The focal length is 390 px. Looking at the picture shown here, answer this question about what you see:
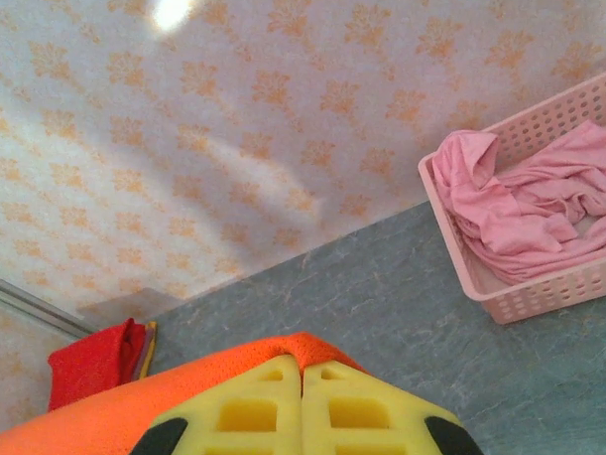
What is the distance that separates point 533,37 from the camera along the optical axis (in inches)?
18.78

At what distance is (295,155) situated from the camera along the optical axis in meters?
0.595

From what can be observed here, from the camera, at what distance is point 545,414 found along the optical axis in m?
0.374

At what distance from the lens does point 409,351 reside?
0.492m

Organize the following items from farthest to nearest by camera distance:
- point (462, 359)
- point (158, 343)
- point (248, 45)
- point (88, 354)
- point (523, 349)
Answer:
point (158, 343), point (88, 354), point (248, 45), point (462, 359), point (523, 349)

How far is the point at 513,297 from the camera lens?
398mm

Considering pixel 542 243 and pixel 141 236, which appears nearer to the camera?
pixel 542 243

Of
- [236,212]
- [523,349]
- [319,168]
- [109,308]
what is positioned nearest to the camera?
[523,349]

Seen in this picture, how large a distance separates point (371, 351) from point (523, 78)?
0.418 meters

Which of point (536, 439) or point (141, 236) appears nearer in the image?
point (536, 439)

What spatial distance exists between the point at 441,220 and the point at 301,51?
0.276 metres

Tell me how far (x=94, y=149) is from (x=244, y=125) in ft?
0.770

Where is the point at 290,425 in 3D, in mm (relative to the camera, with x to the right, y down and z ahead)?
(-2, 32, 61)

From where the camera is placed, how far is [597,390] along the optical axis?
364mm

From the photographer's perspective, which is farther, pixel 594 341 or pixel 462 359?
pixel 462 359

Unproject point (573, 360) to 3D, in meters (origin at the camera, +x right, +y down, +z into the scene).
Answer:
(0.275, 0.134, 0.389)

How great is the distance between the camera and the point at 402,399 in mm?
69

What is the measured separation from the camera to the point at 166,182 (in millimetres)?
628

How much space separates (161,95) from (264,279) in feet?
1.207

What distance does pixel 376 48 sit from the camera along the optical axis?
48.5 centimetres

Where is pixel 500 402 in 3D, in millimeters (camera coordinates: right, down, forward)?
(207, 183, 401)

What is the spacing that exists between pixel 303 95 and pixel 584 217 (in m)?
0.384

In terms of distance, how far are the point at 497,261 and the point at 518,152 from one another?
18.7 centimetres
